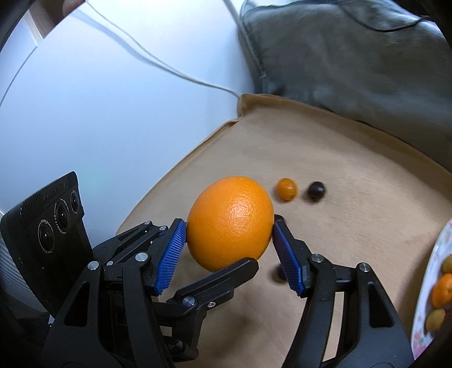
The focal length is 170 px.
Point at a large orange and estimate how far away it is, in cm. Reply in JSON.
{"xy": [229, 222], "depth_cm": 10.3}
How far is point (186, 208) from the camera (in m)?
0.27
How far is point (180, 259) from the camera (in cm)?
21.4
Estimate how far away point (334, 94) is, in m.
0.20
